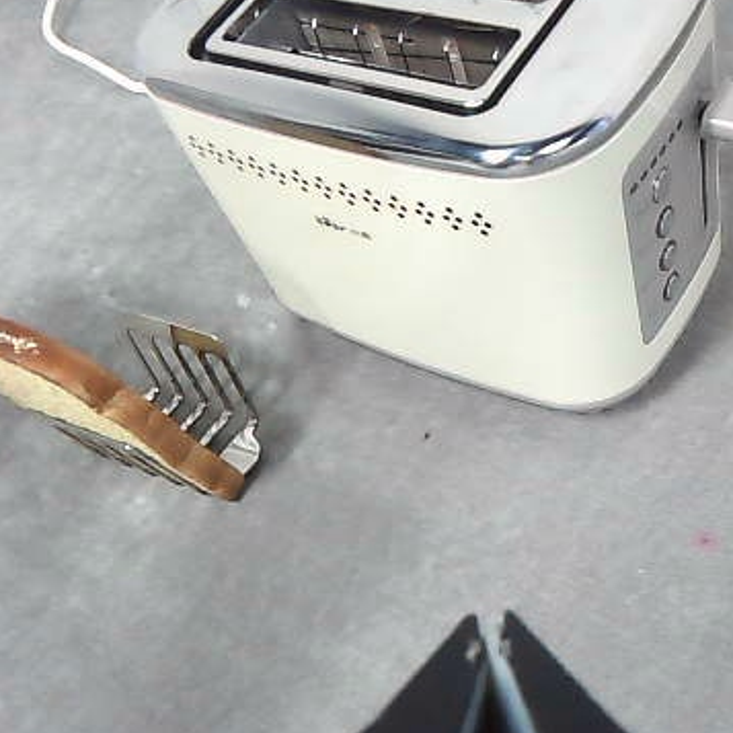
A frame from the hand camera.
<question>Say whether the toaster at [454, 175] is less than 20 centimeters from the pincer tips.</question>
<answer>No.</answer>
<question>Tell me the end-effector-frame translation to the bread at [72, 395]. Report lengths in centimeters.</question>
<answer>Using the gripper's own axes, the move from the fingertips to the bread at [72, 395] is 17 centimeters to the left, 4 centimeters down and 26 centimeters forward.</answer>
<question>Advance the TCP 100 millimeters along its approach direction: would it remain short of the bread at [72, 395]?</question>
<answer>Yes.</answer>
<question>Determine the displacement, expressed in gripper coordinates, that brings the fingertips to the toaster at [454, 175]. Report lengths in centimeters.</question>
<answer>1 centimeter to the left, 5 centimeters up, 25 centimeters forward.</answer>
